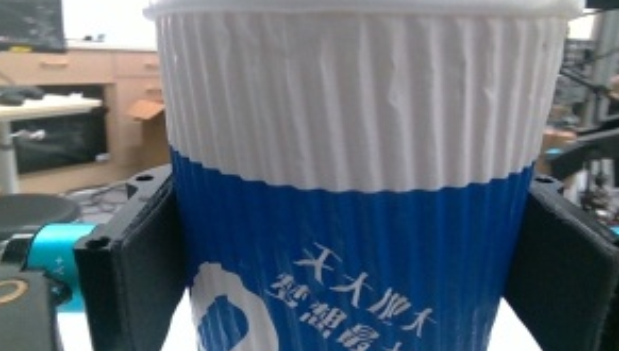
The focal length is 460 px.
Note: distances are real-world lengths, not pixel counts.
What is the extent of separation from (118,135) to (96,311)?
2951mm

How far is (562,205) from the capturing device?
83 millimetres

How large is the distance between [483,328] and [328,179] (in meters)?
0.042

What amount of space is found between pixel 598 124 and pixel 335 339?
400mm

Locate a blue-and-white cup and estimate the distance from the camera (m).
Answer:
(356, 149), 0.061 m

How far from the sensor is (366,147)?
0.061m

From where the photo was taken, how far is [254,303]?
0.073 m

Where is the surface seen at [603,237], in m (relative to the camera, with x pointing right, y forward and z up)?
(0.046, 0.073, -0.010)

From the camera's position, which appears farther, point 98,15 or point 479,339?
point 98,15

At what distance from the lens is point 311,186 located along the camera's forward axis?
6.3cm

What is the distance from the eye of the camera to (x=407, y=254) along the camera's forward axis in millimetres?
66

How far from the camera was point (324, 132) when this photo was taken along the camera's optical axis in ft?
0.198

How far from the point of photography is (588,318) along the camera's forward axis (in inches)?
2.86

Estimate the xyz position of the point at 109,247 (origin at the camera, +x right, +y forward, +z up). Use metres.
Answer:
(-0.030, 0.067, -0.011)

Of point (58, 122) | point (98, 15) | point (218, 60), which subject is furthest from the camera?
point (98, 15)

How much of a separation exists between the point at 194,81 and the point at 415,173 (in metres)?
0.034

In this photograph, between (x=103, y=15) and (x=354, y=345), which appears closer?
(x=354, y=345)

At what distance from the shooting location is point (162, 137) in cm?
261.1
